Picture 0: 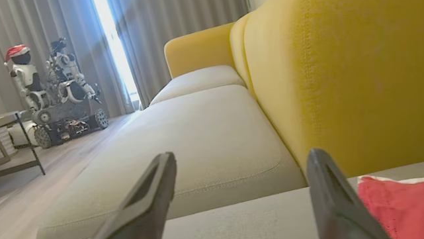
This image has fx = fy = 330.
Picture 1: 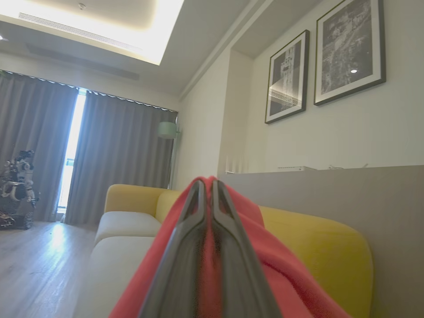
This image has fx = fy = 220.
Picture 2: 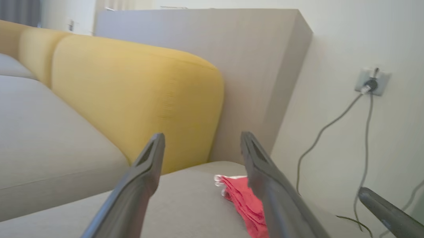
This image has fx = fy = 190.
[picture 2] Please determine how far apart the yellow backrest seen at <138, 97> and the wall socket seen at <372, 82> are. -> 2.7 feet
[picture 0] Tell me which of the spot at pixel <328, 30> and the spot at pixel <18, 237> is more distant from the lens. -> The spot at pixel <18, 237>
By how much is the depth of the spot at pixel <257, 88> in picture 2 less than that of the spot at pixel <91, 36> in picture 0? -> 10.1 feet
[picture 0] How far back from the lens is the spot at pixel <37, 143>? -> 10.9 feet
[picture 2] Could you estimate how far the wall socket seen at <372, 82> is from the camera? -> 2.4 feet
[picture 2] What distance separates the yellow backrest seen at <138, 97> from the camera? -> 2.0 feet
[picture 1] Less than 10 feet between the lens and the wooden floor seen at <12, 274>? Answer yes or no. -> Yes
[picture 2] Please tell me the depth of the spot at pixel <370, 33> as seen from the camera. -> 2.4 feet
